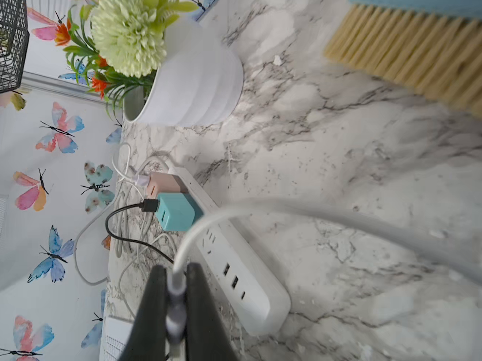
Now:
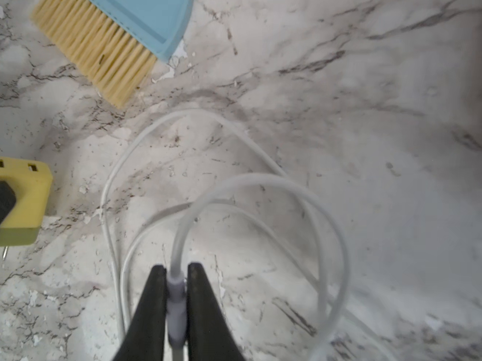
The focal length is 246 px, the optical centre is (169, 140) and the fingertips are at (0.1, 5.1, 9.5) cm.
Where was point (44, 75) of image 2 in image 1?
[342, 104]
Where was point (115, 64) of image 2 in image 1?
out of view
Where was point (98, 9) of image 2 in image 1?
[432, 15]
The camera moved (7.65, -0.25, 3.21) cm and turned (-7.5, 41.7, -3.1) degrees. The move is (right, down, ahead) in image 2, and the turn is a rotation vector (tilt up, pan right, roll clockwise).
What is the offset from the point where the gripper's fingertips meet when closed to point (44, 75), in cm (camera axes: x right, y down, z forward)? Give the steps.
Same point in image 1: (342, 104)
Lens distortion: small
Without the rotation = (342, 104) rotated by (7.5, -41.7, 3.1) degrees = (144, 82)
Disparity in x = 144 − 44 = 100 px
Pixels from centre = 144 − 169 = -25 px
Depth = (focal length × move right − pixels from centre × move ahead) / disparity = (246 × 7.65 − (-25) × 3.21) / 100 = (1881.9 − (-80.25)) / 100 = 1962.15 / 100 = 19.6 cm
Right of the camera ≈ -10.0 cm
Down from the camera ≈ -4.9 cm
From the fingertips = (right, down, depth) − fingertips = (-10.0, -4.9, 19.6) − (0.1, 5.1, 9.5) = (-10.1, -10.0, 10.1) cm
Between the fingers? no
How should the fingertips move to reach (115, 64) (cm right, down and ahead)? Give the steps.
Same point in image 1: out of view, so can't triangulate
Depth by eye ≈ 15.8 cm
Right of the camera ≈ -3.5 cm
Down from the camera ≈ -4.5 cm
From the fingertips = (right, down, depth) − fingertips = (-3.5, -4.5, 15.8) − (0.1, 5.1, 9.5) = (-3.6, -9.6, 6.3) cm
Between the fingers? no
